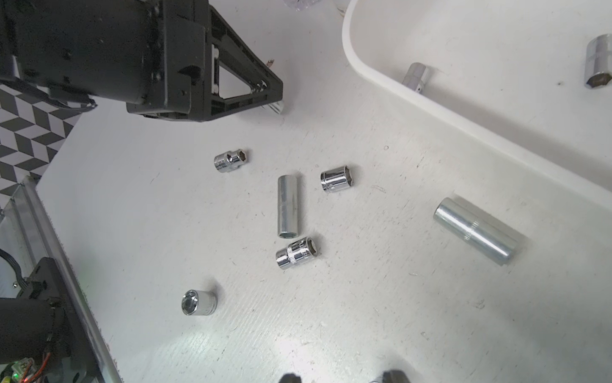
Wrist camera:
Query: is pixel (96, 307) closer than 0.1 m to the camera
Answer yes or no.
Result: no
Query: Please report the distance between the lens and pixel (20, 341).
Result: Somewhere near 0.275 m.
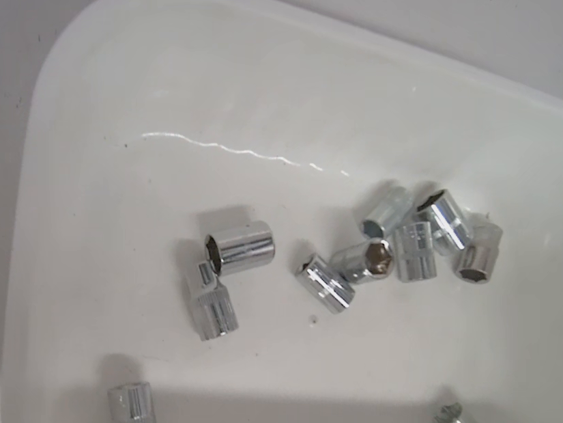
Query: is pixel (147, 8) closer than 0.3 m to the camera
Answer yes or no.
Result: yes
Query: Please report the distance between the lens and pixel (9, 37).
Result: Somewhere near 0.185 m.
